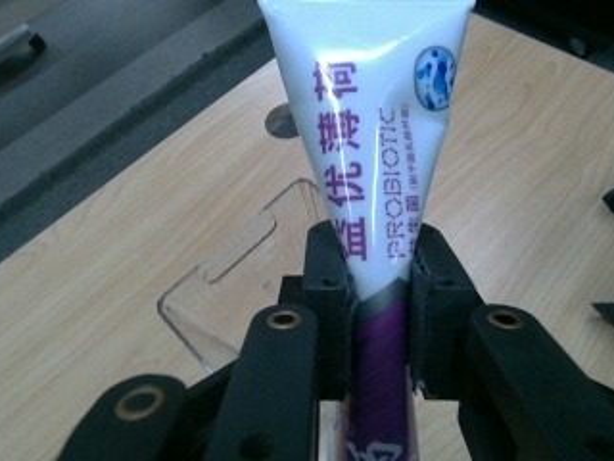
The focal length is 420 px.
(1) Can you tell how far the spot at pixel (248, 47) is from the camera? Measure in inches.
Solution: 57.9in.
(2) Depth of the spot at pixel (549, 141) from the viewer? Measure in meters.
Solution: 0.372m.
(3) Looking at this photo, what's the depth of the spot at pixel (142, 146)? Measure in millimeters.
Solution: 1294mm.
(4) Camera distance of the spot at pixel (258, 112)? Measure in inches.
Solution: 17.5in.
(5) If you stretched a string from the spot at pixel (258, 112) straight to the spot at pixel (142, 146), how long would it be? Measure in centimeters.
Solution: 97.0cm.
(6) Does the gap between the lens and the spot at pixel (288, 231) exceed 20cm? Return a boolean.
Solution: True
